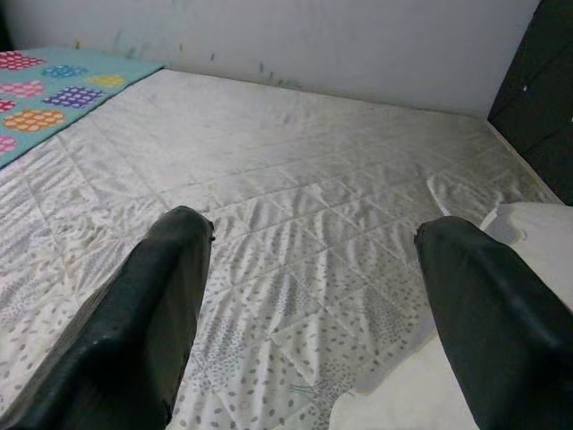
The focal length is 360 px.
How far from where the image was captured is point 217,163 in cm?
82.8

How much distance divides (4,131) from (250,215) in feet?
2.025

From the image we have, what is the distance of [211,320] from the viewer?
19.33 inches

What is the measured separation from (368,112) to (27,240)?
100.9cm

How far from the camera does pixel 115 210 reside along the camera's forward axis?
65.2cm

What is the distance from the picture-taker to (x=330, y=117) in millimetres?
1134

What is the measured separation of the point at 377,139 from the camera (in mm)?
1054

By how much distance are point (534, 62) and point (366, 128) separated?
513mm

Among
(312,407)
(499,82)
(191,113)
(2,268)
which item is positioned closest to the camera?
(312,407)

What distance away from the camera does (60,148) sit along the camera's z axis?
802mm

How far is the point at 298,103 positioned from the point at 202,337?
907 millimetres

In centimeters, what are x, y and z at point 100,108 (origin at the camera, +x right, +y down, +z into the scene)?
(-51.1, -27.9, 98.6)

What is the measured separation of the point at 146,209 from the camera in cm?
66.6

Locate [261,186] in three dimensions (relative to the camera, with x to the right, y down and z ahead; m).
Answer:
(-0.057, -0.052, 0.772)

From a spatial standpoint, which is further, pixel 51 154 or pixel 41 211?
pixel 51 154

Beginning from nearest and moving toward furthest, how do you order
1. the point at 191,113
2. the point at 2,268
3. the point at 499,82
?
the point at 2,268
the point at 191,113
the point at 499,82

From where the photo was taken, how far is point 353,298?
0.557 meters

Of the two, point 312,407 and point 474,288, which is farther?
point 312,407

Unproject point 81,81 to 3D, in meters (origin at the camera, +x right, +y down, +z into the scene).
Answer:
(-0.628, -0.396, 1.101)

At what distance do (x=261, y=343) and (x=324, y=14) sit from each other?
1099 millimetres

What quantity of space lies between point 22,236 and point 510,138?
4.119 ft

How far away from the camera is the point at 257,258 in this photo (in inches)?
23.54
